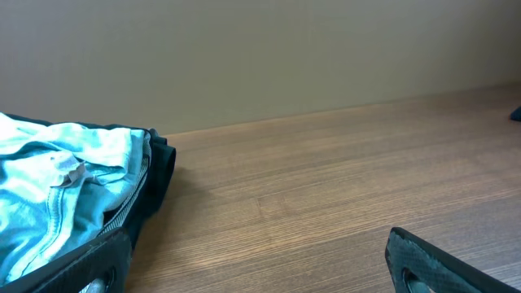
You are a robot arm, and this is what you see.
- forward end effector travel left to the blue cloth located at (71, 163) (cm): 13
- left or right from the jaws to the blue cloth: left
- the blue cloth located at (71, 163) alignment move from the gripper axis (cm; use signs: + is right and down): [-16, 4]
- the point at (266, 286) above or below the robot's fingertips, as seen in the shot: below
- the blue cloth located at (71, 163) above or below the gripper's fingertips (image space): above
